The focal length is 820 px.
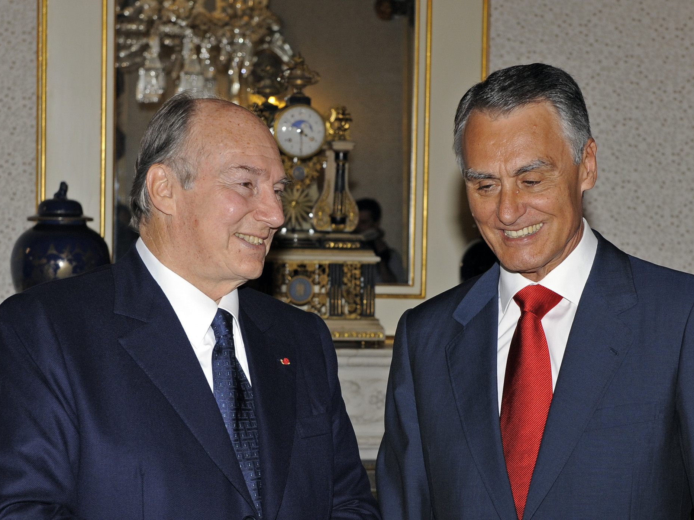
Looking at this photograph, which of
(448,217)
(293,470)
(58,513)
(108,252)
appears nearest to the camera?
(58,513)

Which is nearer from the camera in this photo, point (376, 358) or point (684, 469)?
point (684, 469)

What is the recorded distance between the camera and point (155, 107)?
3938 millimetres

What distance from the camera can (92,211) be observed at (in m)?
3.87

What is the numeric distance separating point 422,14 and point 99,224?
6.14 ft

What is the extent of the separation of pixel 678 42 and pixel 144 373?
139 inches

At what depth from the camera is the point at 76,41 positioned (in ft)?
12.6

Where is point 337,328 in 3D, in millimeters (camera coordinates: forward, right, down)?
(3580, -42, 302)

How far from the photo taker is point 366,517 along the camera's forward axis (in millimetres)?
1723

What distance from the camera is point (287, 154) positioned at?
12.1ft

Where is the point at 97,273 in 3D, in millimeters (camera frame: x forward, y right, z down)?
(1674, -508, 28)

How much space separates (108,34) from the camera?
3.85m

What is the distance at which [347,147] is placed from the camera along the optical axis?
3688mm

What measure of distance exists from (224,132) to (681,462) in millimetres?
1088

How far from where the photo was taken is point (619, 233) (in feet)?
13.5

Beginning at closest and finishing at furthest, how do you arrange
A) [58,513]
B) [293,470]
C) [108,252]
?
[58,513] < [293,470] < [108,252]

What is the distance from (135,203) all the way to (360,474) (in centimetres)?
76

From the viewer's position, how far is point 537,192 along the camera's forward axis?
1.60m

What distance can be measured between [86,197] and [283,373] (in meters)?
2.48

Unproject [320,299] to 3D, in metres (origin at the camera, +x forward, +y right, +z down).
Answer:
(3.64, -0.12, 0.18)

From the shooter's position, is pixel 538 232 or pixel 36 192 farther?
pixel 36 192

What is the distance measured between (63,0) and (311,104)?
1.24 meters

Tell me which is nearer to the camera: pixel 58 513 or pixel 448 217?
pixel 58 513
